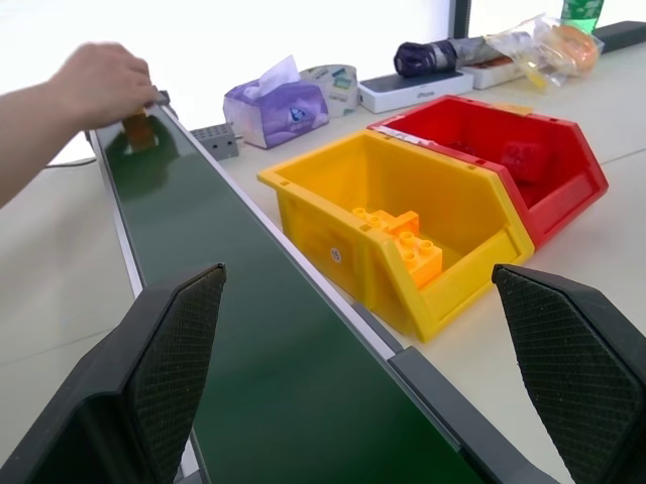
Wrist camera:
Q: Is the surface at x=444, y=126 out past 88 cm from the camera? Return a boolean.
A: false
Q: Distance of the block at x=138, y=129 from the lens? [cm]
A: 44.6 cm
Q: What depth does the camera see the surface at x=253, y=206 at? [cm]
A: 27.8 cm
